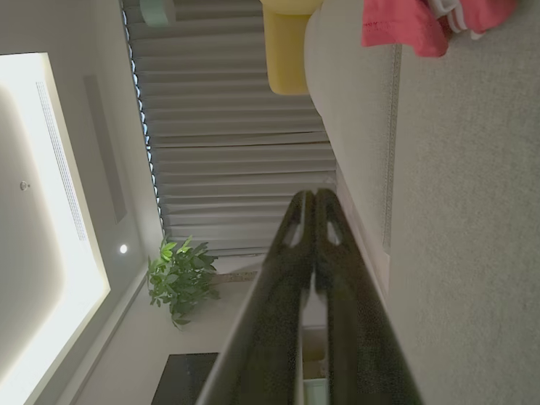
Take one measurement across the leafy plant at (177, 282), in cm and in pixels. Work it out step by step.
Physical span ≈ 58.1 cm
Opposite edges: (150, 287), (212, 277)
Span in the image = √((212 − 150)² + (287 − 277)²) = 63 px
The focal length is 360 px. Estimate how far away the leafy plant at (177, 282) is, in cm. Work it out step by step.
Depth = focal length × physical span / span in the image = 360 × 58.1 / 63 = 332.0 cm
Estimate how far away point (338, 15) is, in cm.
90.2
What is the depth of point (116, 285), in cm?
360.1
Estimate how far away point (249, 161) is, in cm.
390.2
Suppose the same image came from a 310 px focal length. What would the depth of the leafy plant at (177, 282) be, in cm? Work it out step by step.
Depth = focal length × physical span / span in the image = 310 × 58.1 / 63 = 285.9 cm
